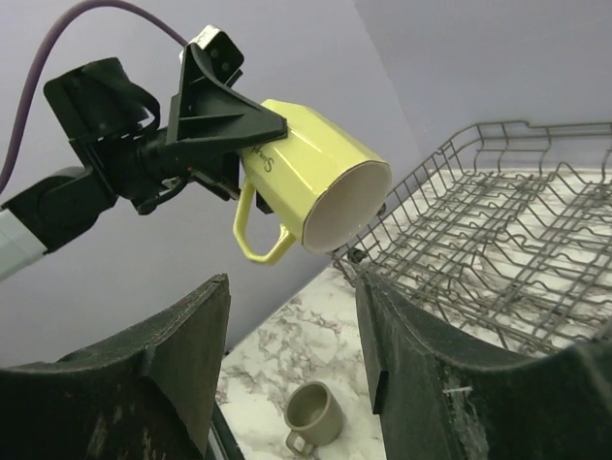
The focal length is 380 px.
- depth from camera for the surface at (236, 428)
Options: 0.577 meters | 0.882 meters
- 0.577 meters
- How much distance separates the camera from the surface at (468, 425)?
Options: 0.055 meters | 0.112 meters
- 0.055 meters
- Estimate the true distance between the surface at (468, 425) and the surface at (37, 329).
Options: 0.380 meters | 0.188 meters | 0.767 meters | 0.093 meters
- 0.767 meters
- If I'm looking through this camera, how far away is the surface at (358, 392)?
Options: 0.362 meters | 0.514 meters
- 0.514 meters
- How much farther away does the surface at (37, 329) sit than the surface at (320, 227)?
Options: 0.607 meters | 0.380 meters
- 0.380 meters
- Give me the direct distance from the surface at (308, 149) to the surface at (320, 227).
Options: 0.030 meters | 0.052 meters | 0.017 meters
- 0.052 meters
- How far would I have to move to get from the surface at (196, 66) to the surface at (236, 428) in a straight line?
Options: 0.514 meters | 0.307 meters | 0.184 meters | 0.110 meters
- 0.514 meters
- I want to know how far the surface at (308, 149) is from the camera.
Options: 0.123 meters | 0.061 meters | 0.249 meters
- 0.249 meters
